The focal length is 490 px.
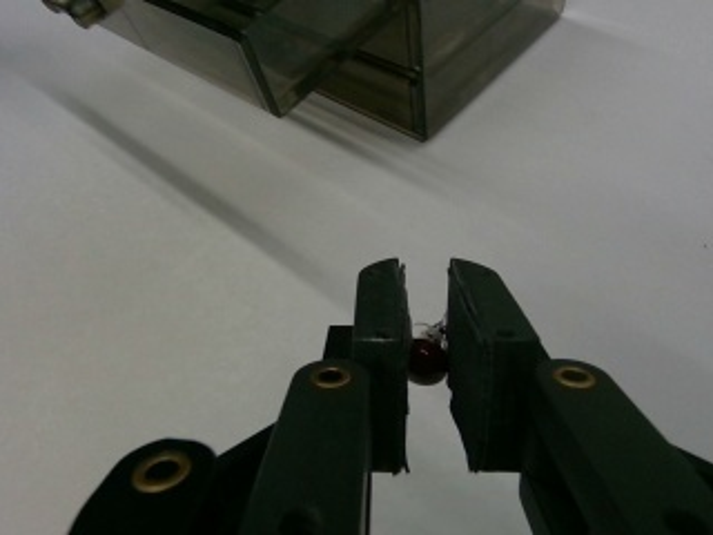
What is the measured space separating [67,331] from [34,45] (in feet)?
0.893

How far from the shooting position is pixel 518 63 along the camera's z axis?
266mm

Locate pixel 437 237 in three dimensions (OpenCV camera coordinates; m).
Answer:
(0.035, -0.013, 0.207)

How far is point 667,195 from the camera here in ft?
0.655

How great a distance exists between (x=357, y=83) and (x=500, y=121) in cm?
7.5

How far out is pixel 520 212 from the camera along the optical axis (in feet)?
0.678

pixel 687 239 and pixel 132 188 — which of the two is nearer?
pixel 687 239

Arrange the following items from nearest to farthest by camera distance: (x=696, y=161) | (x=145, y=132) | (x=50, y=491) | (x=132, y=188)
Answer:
1. (x=50, y=491)
2. (x=696, y=161)
3. (x=132, y=188)
4. (x=145, y=132)

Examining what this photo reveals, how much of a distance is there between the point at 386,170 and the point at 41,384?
0.564ft

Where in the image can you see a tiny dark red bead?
(424, 360)

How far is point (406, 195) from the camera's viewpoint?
0.734 feet

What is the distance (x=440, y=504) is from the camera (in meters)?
0.148

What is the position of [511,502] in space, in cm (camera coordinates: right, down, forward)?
(4.7, 7.2, 14.4)

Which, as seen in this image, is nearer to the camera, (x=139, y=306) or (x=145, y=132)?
(x=139, y=306)

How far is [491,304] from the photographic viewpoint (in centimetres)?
7.5

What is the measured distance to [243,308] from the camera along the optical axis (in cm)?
20.2

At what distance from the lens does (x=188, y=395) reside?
0.602ft

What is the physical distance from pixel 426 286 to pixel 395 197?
5.1 cm
